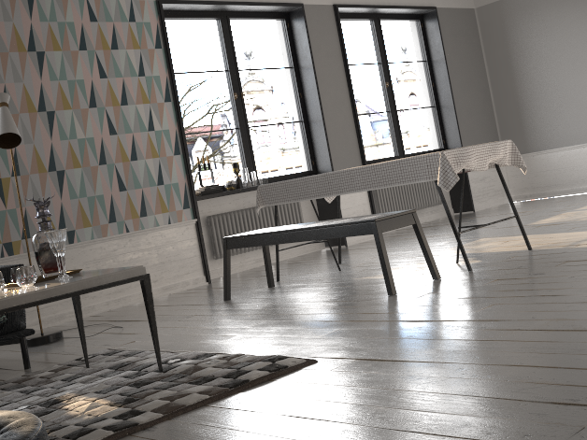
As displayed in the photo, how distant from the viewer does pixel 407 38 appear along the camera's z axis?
190 feet

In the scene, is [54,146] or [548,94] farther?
[548,94]

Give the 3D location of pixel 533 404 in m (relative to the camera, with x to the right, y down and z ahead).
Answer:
(0.69, 0.53, 2.42)

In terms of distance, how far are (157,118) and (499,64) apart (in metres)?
5.21

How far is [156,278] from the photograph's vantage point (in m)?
7.24

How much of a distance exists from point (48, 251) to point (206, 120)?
1668 inches

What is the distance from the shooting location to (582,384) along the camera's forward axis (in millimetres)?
2501

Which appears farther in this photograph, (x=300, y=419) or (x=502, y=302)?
(x=502, y=302)

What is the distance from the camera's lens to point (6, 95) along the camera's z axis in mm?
5593

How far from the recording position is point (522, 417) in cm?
232

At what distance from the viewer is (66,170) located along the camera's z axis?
22.2 ft

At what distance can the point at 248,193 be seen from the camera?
8.34 meters

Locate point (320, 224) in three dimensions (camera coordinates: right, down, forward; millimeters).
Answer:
(174, 28, 5399)

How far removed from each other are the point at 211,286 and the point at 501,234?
2.55 m

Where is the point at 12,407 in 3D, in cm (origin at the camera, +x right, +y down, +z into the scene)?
(-121, 80, 370)

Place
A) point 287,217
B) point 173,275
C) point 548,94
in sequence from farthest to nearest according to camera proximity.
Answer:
point 548,94
point 287,217
point 173,275

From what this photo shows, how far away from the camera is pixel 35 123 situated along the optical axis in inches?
261

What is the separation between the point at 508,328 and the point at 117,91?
4.68m

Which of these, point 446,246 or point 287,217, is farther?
point 287,217

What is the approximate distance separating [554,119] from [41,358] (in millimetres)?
7303

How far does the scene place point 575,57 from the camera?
9833 millimetres

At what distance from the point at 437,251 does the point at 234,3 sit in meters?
3.24

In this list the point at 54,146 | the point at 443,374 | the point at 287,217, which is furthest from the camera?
the point at 287,217
